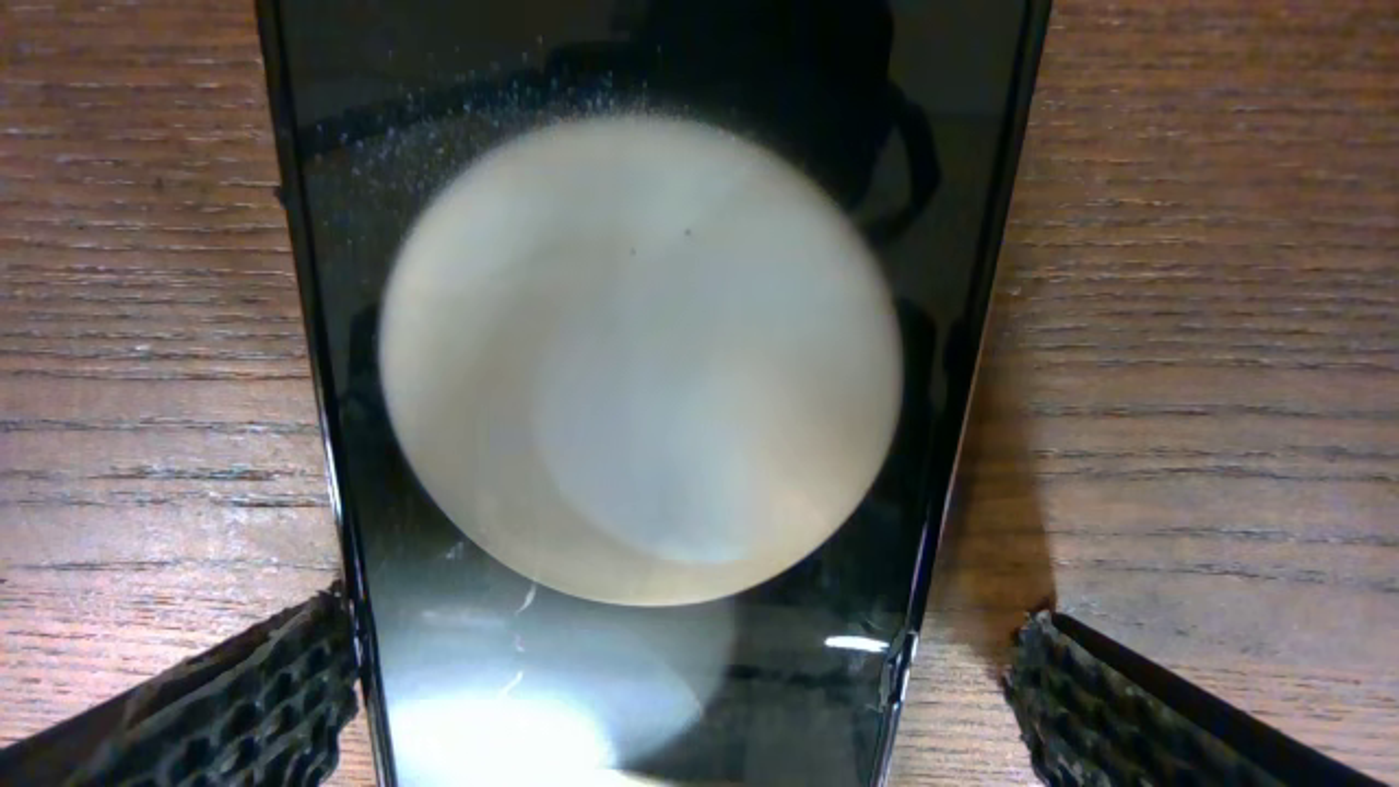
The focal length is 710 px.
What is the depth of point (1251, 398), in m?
0.08
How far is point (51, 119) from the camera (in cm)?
7.6
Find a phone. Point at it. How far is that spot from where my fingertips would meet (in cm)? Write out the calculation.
Where the fingertips would meet: pixel (693, 646), depth ≈ 9.5 cm
Phone: pixel (536, 687), depth ≈ 9.9 cm
Ahead = object depth - fingertip depth = 9.9 - 9.5 = 0.4 cm
Right of the fingertips ≈ -2.2 cm
Down from the fingertips ≈ 0.7 cm
Total distance = √(ahead² + right² + down²) = √(0.4² + (-2.2)² + 0.7²) = 2.3 cm
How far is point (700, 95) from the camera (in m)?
0.07
